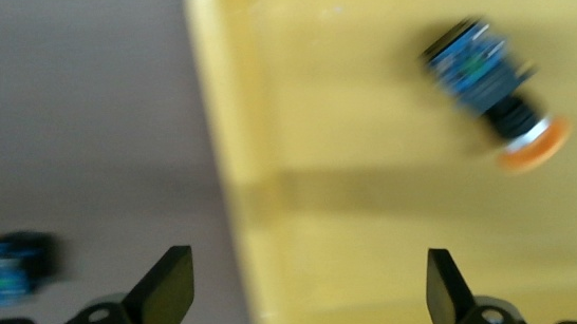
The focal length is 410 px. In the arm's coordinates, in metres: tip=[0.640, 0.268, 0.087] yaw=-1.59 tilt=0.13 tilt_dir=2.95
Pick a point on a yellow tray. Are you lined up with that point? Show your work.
Yellow tray: at (348, 204)
Where the gripper would land: (324, 172)
Error right in the image ≈ 0.014 m
Error up in the image ≈ -0.022 m
Image right, in the arm's axes = (cos(yaw), sin(yaw)) = (cos(-1.59), sin(-1.59)) = (-0.019, -1.000)
Image up, in the arm's axes = (-sin(yaw), cos(yaw)) = (1.000, -0.019)
Move = error right × image right + error up × image up = 0.014 × (-0.019, -1.000) + (-0.022) × (1.000, -0.019) = (-0.022, -0.014) m
Target = tip + move = (0.640, 0.268) + (-0.022, -0.014) = (0.618, 0.254) m
Length of the move = √((-0.022)² + (-0.014)²) = 0.026 m
Lined up (within 0.02 m)? 0.026 ≥ 0.02, so no
